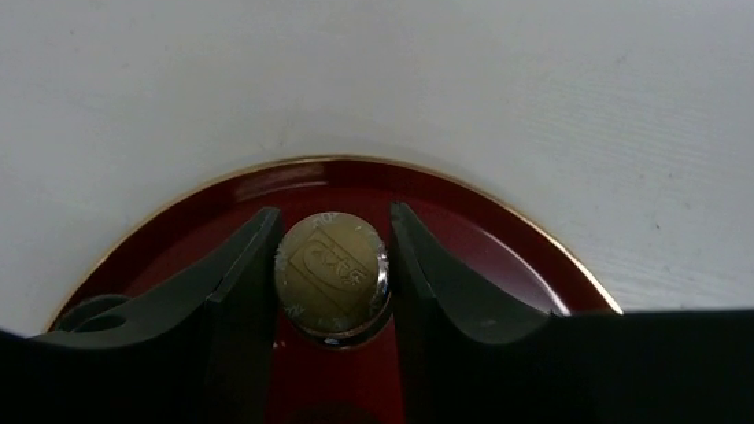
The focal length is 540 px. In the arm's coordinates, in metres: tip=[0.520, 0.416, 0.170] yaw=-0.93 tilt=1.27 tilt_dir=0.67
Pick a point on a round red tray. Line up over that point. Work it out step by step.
Round red tray: at (355, 383)
Going straight down, the gripper lands at: (368, 289)
Error right in the image: about -0.007 m
Error up in the image: about -0.045 m
Image right, in the arm's axes = (cos(yaw), sin(yaw)) = (cos(-0.93), sin(-0.93)) = (0.598, -0.802)
Image up, in the arm's axes = (-sin(yaw), cos(yaw)) = (0.802, 0.598)
Move = error right * image right + error up * image up = -0.007 * (0.598, -0.802) + (-0.045) * (0.802, 0.598) = (-0.040, -0.021) m
Target = tip + move = (0.520, 0.416) + (-0.040, -0.021) = (0.480, 0.395) m
Distance to move = sqrt((-0.040)^2 + (-0.021)^2) = 0.045 m
Lined up already (within 0.02 m)? 0.045 >= 0.02, so no
